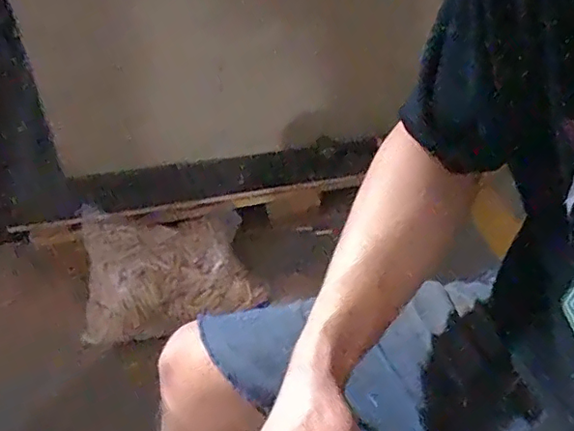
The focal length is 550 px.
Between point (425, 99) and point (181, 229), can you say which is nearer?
point (425, 99)

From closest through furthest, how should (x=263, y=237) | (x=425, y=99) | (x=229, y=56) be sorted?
(x=425, y=99), (x=229, y=56), (x=263, y=237)

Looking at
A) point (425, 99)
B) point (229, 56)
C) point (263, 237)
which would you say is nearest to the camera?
point (425, 99)

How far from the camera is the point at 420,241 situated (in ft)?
1.38

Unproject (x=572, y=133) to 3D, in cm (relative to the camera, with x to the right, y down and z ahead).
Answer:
(17.1, -4.9, 33.3)

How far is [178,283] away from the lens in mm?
1065

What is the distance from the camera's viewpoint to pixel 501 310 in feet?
1.57

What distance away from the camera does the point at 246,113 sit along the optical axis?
1.16 metres

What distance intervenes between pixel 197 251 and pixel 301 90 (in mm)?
415

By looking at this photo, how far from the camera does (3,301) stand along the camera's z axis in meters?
1.25

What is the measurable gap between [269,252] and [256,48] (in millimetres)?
424

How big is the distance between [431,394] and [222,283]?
67.5cm

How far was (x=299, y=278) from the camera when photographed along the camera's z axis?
1227mm

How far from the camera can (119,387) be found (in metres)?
1.04

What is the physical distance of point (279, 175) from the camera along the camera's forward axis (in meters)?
1.24

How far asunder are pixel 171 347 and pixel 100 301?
0.55m

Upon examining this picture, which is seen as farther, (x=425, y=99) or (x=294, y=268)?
(x=294, y=268)

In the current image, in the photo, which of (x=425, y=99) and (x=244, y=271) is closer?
(x=425, y=99)

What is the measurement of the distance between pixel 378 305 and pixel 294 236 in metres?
0.83

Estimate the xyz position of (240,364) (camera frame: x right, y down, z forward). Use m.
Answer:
(-0.045, 0.144, 0.535)

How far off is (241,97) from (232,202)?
22.6cm

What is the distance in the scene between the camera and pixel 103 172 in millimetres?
1116

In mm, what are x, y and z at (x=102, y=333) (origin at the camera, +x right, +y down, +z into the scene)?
(-354, 228, 1067)
